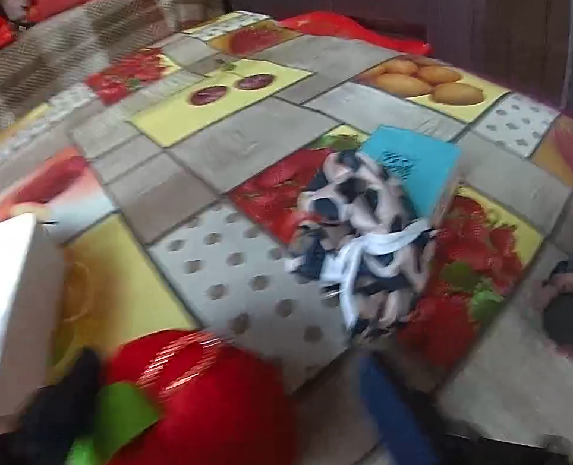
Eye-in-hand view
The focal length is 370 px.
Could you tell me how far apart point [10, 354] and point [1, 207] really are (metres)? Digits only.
0.222

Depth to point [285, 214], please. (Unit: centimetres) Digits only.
19.6

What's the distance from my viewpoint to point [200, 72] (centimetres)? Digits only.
38.0

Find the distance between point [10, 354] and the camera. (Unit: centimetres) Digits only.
11.0

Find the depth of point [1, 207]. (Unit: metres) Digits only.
0.259

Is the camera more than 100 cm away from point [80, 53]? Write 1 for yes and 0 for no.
0

